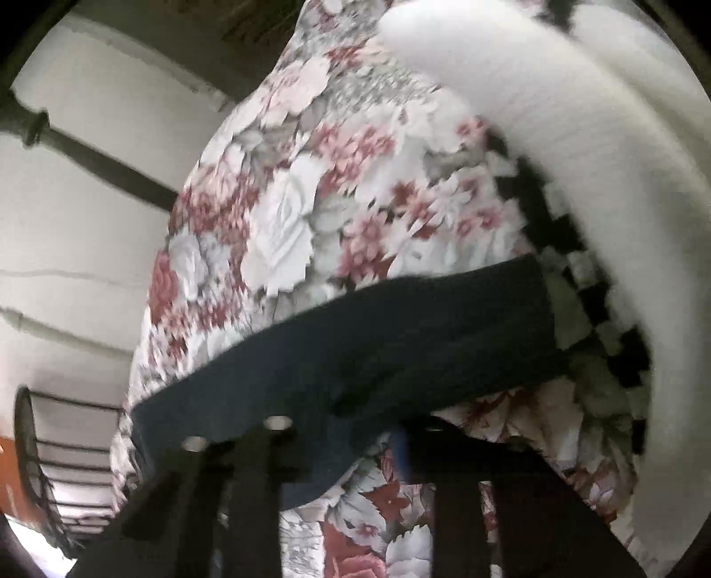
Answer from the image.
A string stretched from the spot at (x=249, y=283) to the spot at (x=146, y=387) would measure 0.187m.
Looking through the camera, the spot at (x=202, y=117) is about 0.495m away.
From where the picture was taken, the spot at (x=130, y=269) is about 0.525m away.
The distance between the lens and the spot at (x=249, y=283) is 0.166m.
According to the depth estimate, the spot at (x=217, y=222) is 0.196m from the camera.
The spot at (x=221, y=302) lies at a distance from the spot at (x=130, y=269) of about 0.608m.
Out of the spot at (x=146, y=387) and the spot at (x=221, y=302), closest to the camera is the spot at (x=221, y=302).
